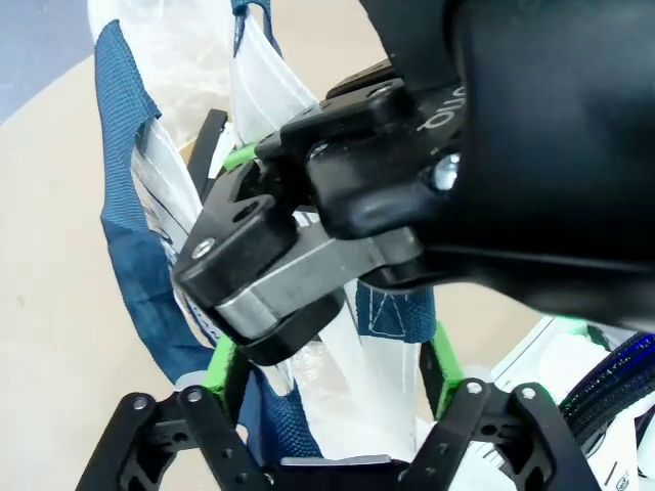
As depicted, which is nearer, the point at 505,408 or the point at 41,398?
the point at 505,408

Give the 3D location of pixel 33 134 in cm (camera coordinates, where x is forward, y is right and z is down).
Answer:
(30.5, -32.8, -12.9)

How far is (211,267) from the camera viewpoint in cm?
5.9

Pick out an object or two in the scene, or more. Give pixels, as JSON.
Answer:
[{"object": "navy strap", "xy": [138, 266]}]

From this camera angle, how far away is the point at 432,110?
6.2cm

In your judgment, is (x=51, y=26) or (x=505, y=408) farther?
(x=51, y=26)

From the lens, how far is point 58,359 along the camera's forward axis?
1.045 ft

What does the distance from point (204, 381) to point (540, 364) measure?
741 mm

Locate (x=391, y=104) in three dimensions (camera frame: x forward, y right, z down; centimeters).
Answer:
(6.5, 1.2, -2.7)

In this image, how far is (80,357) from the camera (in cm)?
32.5

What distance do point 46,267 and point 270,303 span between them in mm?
384

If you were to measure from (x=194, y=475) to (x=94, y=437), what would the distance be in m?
0.126

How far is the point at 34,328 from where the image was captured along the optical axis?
12.23 inches

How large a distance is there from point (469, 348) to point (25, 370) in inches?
21.40

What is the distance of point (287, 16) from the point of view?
1.220 feet

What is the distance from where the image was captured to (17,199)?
303 mm

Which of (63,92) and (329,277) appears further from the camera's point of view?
(63,92)

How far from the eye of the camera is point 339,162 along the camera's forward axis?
6.8 cm
